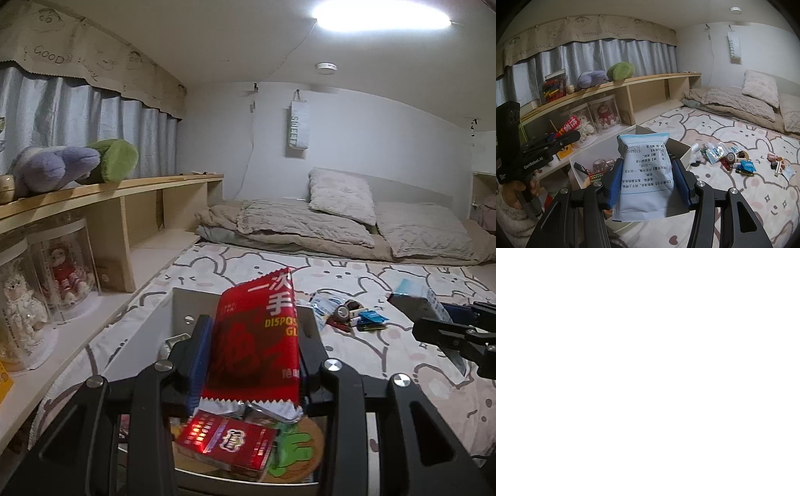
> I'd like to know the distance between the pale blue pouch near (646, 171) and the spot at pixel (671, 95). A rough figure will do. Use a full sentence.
The real-world distance between the pale blue pouch near (646, 171) and the spot at pixel (671, 95) is approximately 123 cm.
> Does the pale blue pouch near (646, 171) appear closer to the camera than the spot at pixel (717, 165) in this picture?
yep
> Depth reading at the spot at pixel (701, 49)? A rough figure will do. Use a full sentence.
Seen from the camera, the spot at pixel (701, 49) lies at a depth of 103 cm.
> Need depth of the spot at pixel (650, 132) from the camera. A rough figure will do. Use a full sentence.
The range from the camera to the spot at pixel (650, 132) is 45 cm.
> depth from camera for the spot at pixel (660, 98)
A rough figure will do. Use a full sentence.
Measured from the camera, the spot at pixel (660, 98) is 118 cm away.
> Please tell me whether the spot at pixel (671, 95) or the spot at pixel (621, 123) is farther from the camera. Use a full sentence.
As for the spot at pixel (671, 95) and the spot at pixel (621, 123), the farther away is the spot at pixel (671, 95).
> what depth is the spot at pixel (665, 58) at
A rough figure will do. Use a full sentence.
The spot at pixel (665, 58) appears at a camera distance of 114 cm.
